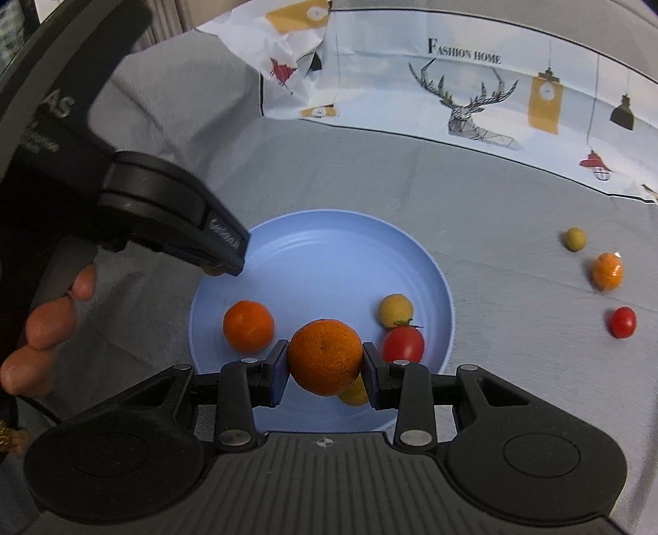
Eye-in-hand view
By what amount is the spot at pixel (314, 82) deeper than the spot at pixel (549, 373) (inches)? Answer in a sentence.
That's about 12.3 inches.
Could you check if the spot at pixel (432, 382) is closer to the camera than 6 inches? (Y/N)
Y
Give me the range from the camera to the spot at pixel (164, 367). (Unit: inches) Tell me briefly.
Maybe 8.6 inches.
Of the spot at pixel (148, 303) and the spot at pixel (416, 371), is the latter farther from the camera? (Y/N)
N
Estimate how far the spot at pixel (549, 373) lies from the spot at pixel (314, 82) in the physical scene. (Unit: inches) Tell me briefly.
Best guess: 22.9 inches.
